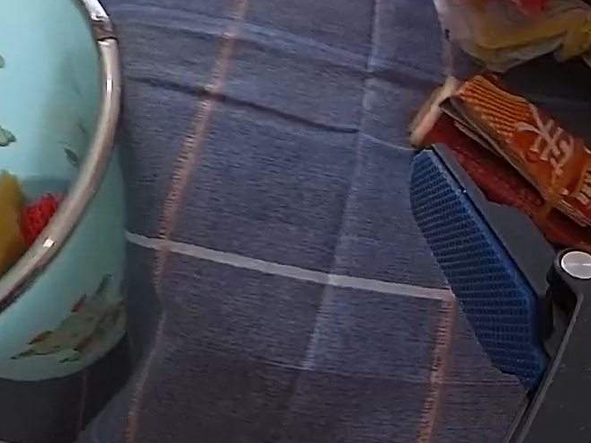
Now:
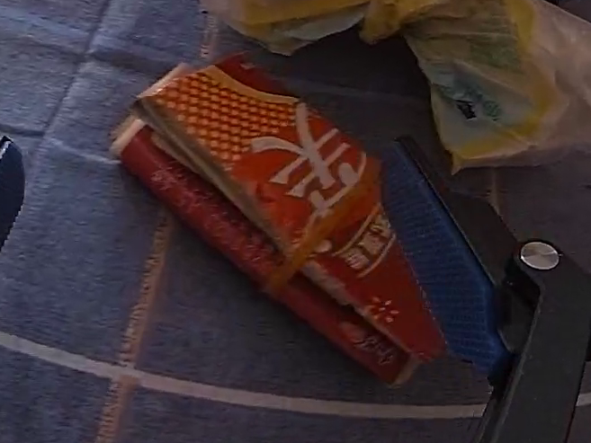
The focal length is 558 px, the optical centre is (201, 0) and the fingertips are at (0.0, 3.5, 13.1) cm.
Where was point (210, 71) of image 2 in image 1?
[480, 79]
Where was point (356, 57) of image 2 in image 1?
[540, 73]
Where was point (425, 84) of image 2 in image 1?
out of view
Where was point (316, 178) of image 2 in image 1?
[551, 149]
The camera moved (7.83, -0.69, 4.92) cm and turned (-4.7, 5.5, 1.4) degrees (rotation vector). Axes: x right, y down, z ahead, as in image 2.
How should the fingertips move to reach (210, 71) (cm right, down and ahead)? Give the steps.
In image 1: (480, 79)
Lens distortion: too large to triangulate
Depth by eye ≈ 13.6 cm
Right of the camera = (x - centre x) × depth / focal length = (210 - 201) × 13.6 / 558 = 0.2 cm
Down from the camera = (y - centre y) × depth / focal length = (71 - 0) × 13.6 / 558 = 1.7 cm
From the fingertips = (right, down, depth) - fingertips = (0.2, 1.7, 13.6) - (0.0, 3.5, 13.1) = (0.2, -1.8, 0.5) cm
If I closed now, would that point be between the fingertips? maybe
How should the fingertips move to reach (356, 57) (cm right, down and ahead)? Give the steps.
In image 1: (540, 73)
Lens distortion: too large to triangulate
Depth by eye ≈ 16.8 cm
Right of the camera ≈ 4.8 cm
Down from the camera ≈ 1.8 cm
From the fingertips = (right, down, depth) - fingertips = (4.8, 1.8, 16.8) - (0.0, 3.5, 13.1) = (4.8, -1.7, 3.7) cm
If I closed now, would that point be between the fingertips? no
